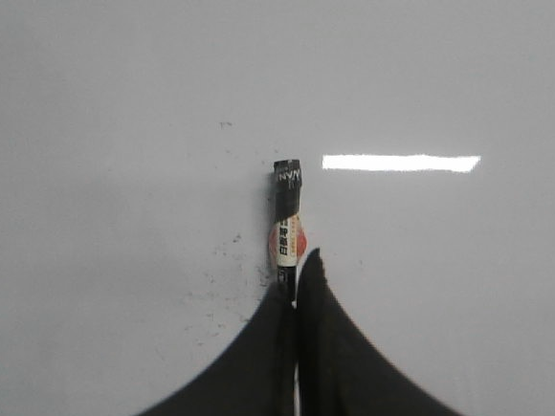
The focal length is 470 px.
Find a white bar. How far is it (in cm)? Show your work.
Pixel: (412, 163)
Endpoints: (322, 162), (475, 163)
Span in pixels = sqrt((475 - 322)^2 + (163 - 162)^2) = 153 px
Real span: about 12.1 cm
Depth = focal length * real span / span in pixels = 470 * 12.1 / 153 = 37.2 cm
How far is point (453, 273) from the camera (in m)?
0.381
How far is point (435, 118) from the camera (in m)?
0.370
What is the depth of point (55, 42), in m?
0.359
